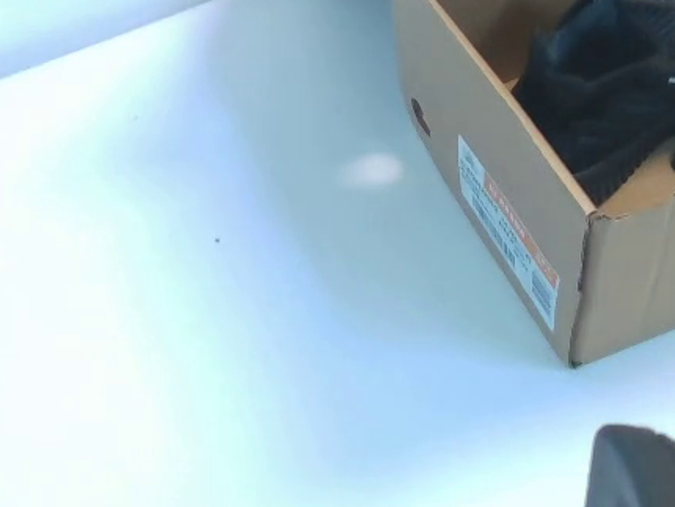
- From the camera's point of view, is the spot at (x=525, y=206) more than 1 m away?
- No
